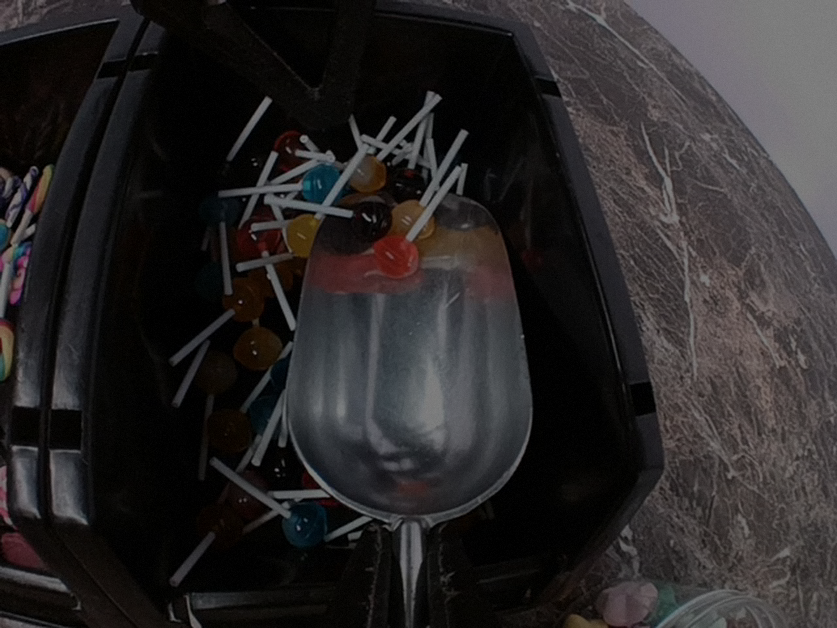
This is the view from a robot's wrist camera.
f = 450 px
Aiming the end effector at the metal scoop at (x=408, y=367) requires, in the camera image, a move up.
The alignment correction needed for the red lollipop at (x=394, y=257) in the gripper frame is 0 inches to the left and 2 inches up.
